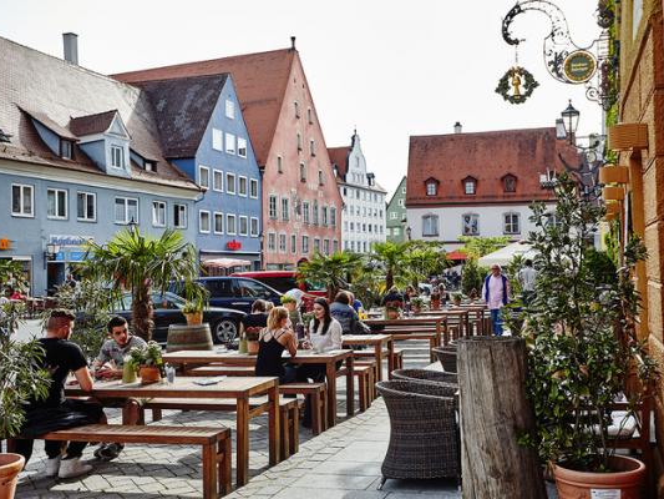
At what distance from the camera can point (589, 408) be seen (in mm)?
4758

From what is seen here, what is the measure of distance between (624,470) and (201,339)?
33.5 ft

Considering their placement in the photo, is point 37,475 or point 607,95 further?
point 607,95

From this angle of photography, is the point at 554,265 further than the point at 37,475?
No

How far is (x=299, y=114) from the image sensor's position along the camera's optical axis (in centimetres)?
6212

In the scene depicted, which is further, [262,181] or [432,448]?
[262,181]

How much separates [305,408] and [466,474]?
4.68 meters

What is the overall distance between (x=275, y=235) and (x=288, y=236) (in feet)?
7.53

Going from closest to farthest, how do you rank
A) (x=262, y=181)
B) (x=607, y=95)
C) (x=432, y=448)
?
(x=432, y=448) < (x=607, y=95) < (x=262, y=181)

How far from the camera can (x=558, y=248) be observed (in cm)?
496

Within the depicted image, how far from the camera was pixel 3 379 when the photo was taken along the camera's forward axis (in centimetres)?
573

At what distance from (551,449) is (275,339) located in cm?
510

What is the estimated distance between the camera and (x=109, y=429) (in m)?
7.15

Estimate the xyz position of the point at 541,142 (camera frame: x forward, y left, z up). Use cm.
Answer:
(6826, -1668, 849)

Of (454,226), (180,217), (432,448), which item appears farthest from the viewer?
(454,226)

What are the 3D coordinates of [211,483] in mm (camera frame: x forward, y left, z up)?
(6620, 930, -1798)

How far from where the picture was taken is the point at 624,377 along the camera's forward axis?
4.90 meters

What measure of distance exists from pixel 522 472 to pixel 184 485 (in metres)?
3.29

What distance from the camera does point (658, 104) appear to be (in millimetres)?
4836

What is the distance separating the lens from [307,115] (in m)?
63.7

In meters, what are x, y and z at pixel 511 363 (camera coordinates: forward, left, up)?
(5.09, -1.06, -0.68)

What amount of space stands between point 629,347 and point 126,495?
4.19 meters

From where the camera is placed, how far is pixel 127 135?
40.4 meters
